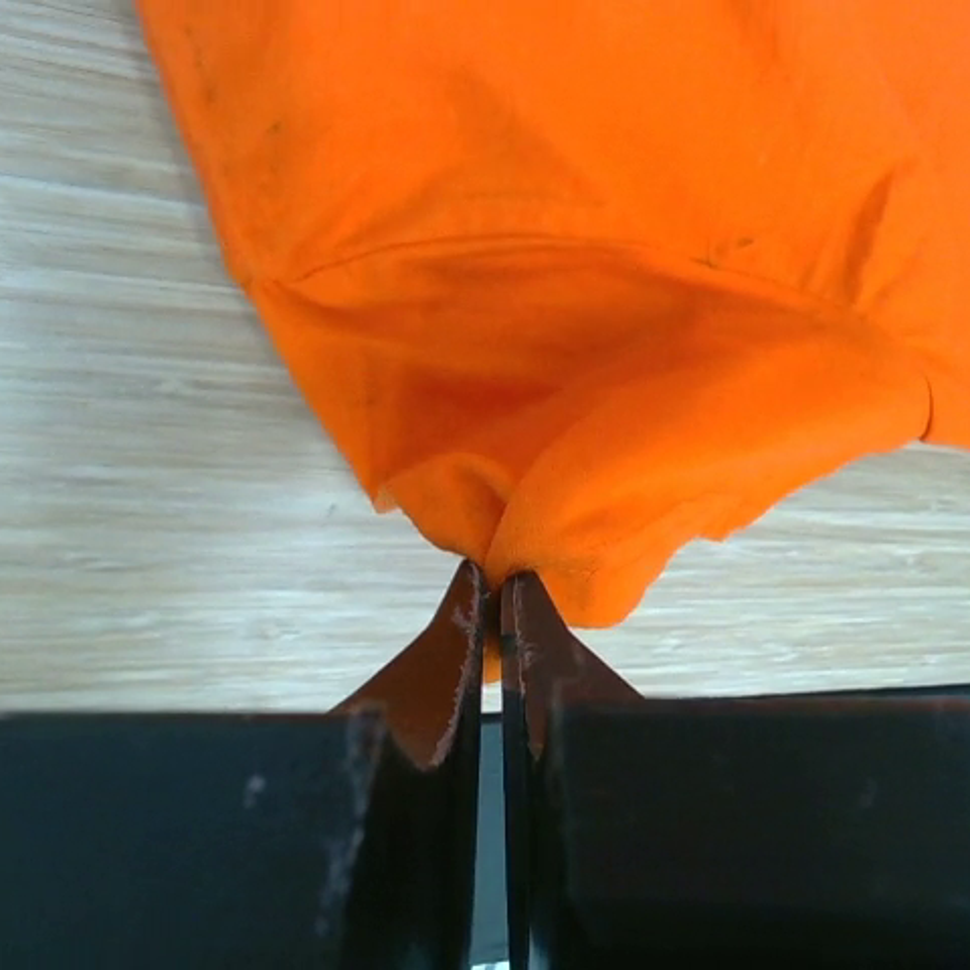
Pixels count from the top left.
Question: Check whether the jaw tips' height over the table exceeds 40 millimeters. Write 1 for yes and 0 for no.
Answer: 1.

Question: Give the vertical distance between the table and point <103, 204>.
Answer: Roughly 0 millimeters.

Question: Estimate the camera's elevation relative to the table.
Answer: Roughly 197 millimeters.

